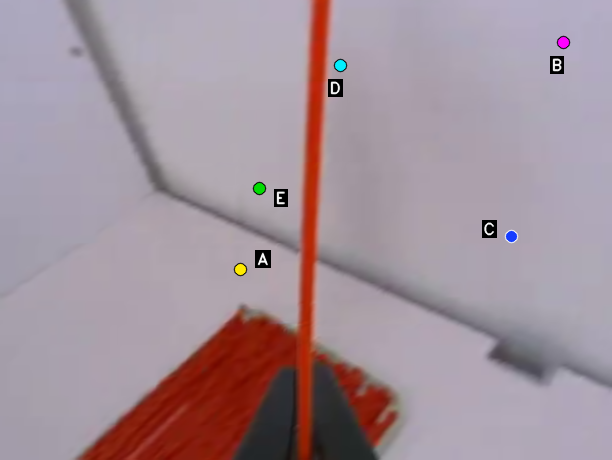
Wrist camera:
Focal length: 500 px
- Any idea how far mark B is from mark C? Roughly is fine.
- roughly 202 millimetres
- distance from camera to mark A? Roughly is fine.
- roughly 754 millimetres
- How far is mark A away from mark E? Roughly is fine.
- roughly 129 millimetres
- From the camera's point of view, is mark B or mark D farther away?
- mark D
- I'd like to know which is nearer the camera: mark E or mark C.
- mark C
